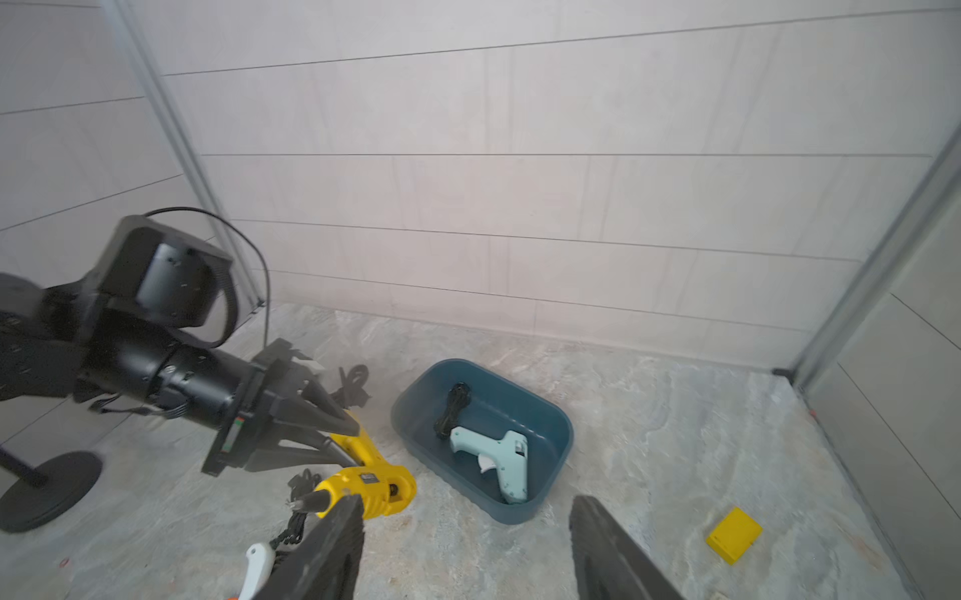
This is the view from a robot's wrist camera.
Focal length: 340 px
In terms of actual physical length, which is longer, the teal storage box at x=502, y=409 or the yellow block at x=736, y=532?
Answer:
teal storage box
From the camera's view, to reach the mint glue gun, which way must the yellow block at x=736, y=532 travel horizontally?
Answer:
left
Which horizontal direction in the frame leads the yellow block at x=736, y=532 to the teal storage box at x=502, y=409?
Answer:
left
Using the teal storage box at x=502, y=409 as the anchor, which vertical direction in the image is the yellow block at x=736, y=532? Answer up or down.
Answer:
down
